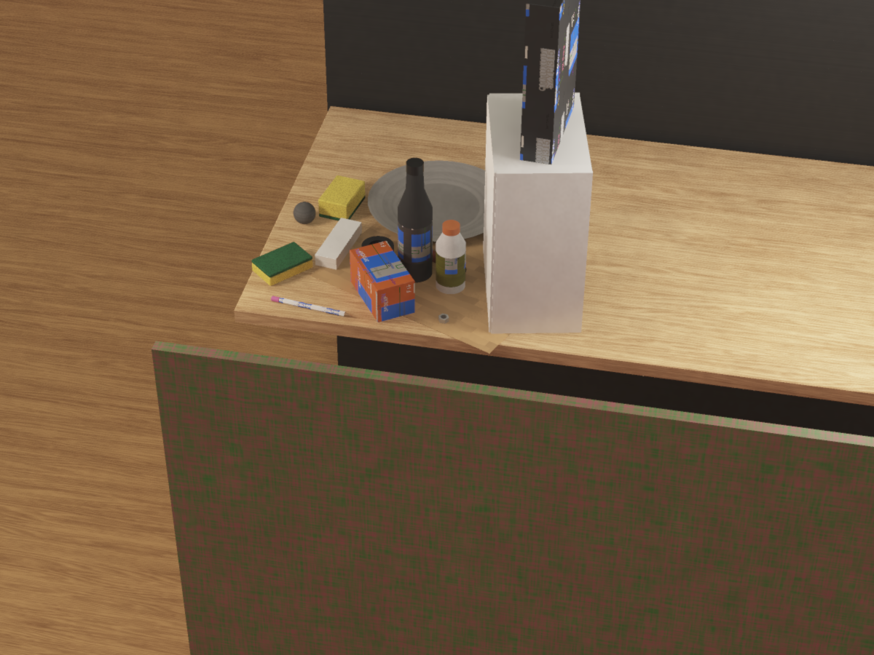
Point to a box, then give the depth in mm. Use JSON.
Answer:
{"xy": [382, 281], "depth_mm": 2928}

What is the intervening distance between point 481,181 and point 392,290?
0.430 metres

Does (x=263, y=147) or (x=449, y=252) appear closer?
(x=449, y=252)

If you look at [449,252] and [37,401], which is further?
[37,401]

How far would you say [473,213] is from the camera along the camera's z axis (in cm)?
319.7

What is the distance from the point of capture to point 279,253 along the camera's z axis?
306.5cm

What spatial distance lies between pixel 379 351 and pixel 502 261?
43.14 inches

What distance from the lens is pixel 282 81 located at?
4.995 m

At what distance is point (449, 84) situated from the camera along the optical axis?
342.6cm

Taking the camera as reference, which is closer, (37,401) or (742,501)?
(742,501)

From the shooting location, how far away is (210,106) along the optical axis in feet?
16.037

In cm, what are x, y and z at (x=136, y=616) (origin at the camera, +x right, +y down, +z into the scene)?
(-58.9, 56.7, 341.4)

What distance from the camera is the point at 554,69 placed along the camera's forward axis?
2641 mm

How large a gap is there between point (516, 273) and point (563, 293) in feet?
0.298

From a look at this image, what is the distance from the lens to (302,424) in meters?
2.627

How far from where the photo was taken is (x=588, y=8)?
10.704ft

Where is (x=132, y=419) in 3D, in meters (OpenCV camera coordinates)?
(-0.675, 0.205, 3.863)

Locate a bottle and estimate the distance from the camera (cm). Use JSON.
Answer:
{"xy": [415, 224], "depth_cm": 296.2}

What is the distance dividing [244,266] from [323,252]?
4.152ft
